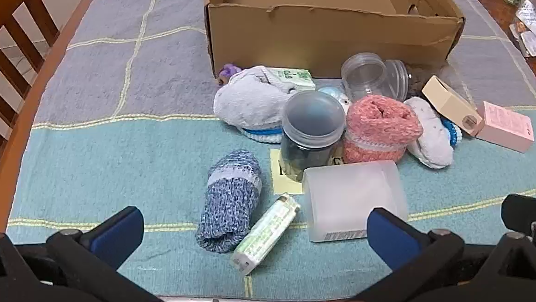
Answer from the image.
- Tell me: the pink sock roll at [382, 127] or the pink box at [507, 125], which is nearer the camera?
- The pink sock roll
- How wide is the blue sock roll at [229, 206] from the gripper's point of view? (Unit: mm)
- 43 millimeters
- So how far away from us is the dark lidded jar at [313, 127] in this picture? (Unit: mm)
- 273 millimeters
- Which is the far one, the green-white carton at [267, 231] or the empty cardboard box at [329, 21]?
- The empty cardboard box
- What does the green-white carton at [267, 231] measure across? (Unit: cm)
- 2.2 centimeters
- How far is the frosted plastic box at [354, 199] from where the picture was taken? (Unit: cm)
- 26.9 centimeters
